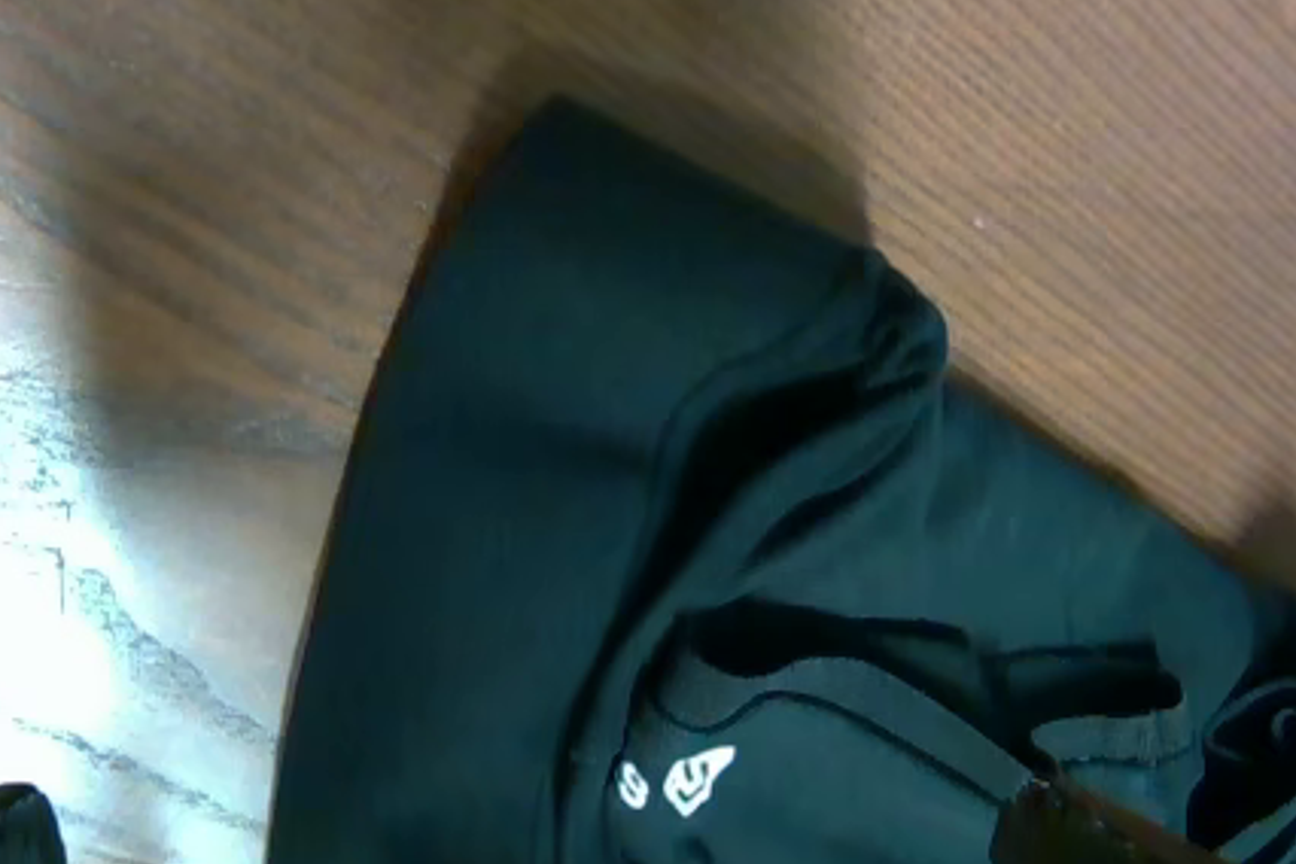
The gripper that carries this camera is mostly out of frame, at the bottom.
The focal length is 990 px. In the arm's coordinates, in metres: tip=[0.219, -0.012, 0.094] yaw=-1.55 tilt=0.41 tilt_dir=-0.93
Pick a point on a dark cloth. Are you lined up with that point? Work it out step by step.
Dark cloth: at (722, 567)
Going straight down, the gripper lands at: (346, 542)
Gap right in the picture ≈ 0.081 m
Gap up in the picture ≈ -0.012 m
Picture right, in the arm's axes = (cos(yaw), sin(yaw)) = (cos(-1.55), sin(-1.55)) = (0.021, -1.000)
Picture up, in the arm's axes = (-sin(yaw), cos(yaw)) = (1.000, 0.021)
Move = gap right · picture right + gap up · picture up = 0.081 · (0.021, -1.000) + (-0.012) · (1.000, 0.021) = (-0.010, -0.081) m
New position = tip + move = (0.219, -0.012) + (-0.010, -0.081) = (0.209, -0.093) m
Length of the move = √((-0.010)² + (-0.081)²) = 0.082 m
Lined up (within 0.02 m)? 0.082 ≥ 0.02, so no
